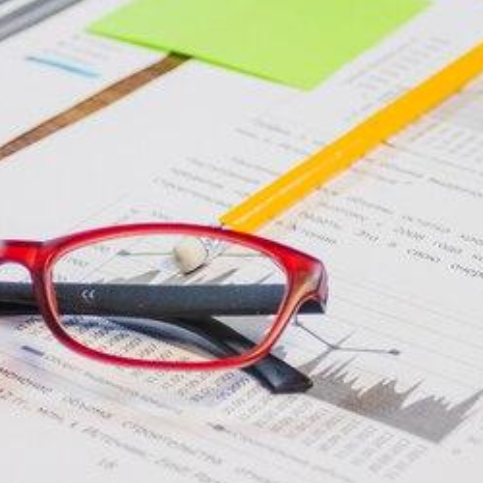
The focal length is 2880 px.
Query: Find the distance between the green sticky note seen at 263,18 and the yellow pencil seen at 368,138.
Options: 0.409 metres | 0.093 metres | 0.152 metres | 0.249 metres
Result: 0.093 metres
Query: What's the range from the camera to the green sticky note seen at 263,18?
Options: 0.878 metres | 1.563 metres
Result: 0.878 metres
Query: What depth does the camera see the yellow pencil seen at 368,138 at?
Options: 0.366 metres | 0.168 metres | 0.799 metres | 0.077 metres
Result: 0.799 metres
